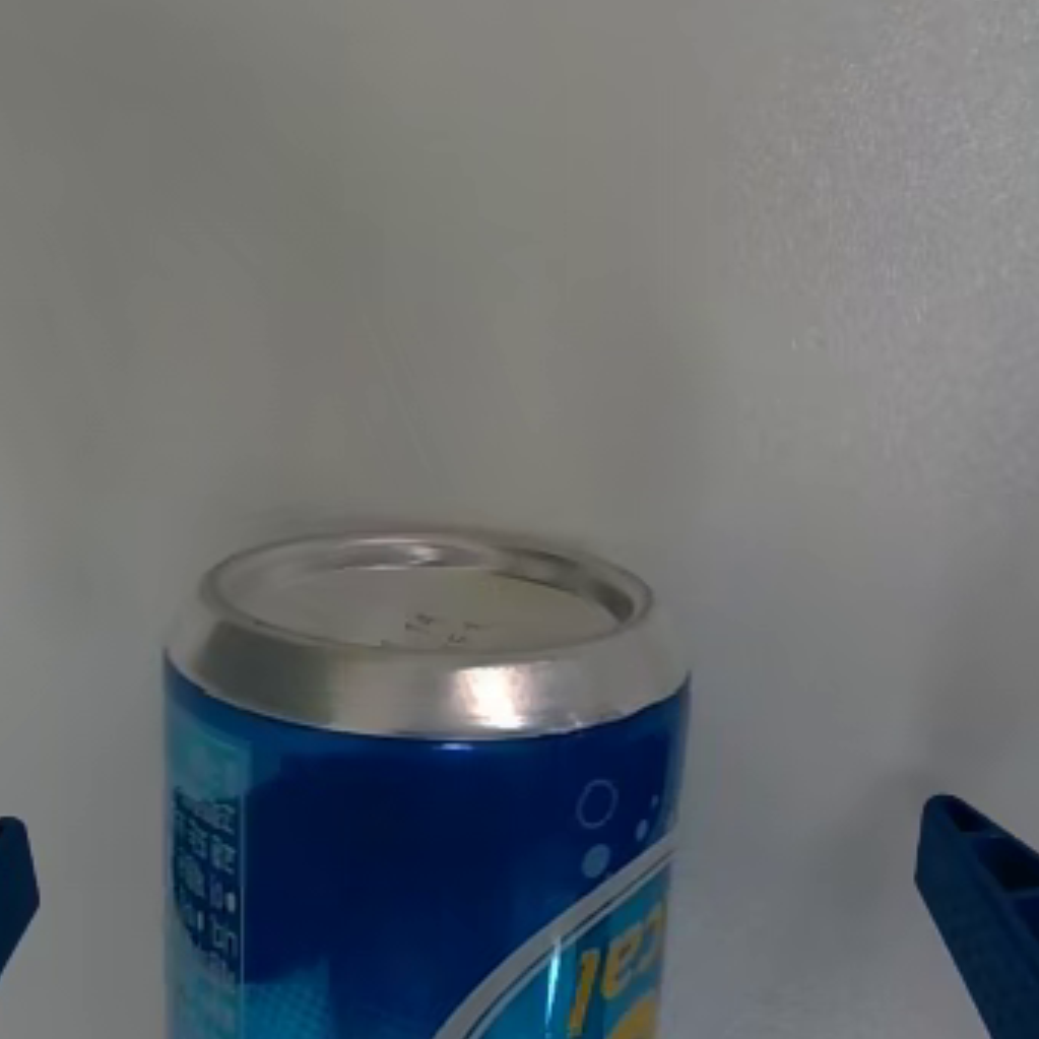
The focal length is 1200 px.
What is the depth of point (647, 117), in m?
0.135
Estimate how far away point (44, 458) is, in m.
0.155
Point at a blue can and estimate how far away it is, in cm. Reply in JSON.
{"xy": [421, 1013], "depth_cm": 10.3}
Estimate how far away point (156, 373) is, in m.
0.150
